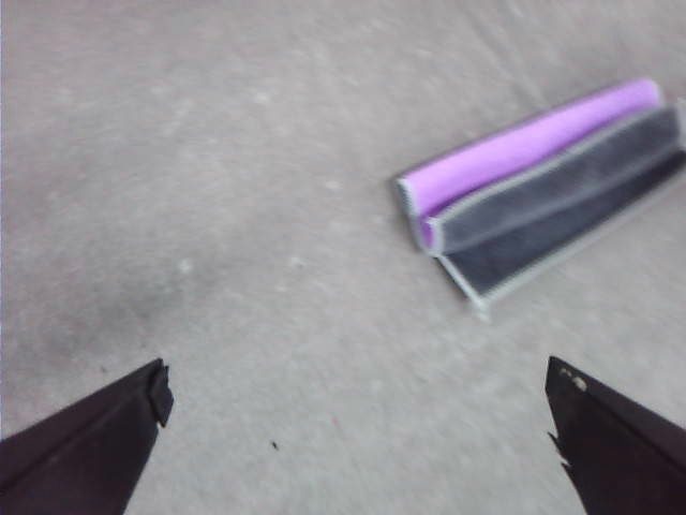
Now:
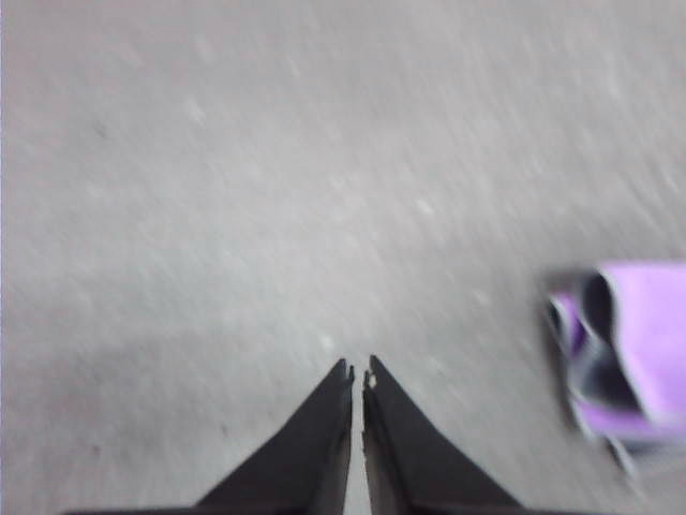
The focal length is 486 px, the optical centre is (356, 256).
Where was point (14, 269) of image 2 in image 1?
out of view
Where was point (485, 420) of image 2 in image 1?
[346, 299]
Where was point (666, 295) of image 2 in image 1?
[502, 144]
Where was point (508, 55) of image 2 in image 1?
out of view
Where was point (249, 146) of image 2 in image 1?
[45, 62]
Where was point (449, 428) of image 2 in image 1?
[315, 315]
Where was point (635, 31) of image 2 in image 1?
out of view
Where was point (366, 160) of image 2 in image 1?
[185, 51]
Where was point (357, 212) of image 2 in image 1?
[188, 118]
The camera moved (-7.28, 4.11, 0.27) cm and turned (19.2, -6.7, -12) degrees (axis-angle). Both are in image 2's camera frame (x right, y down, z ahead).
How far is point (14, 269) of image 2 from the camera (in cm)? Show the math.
Match in image 1: out of view, so can't triangulate
Depth by eye ~ 33.7 cm
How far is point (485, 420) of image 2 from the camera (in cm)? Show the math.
Match in image 1: (346, 299)
Lens distortion: small
Corrected for the turn = (346, 299) rotated by (-19.2, 6.7, 12) degrees = (377, 477)
Parallax in x = 377 - 485 = -108 px
Pixels from centre = 377 - 356 = 21 px
Depth = (focal length * move right - pixels from centre * move ahead) / parallax = (486 * (-7.28) - 21 * 0.27) / (-108) = (-3538.08 - 5.67) / (-108) = -3543.75 / (-108) = 32.8 cm
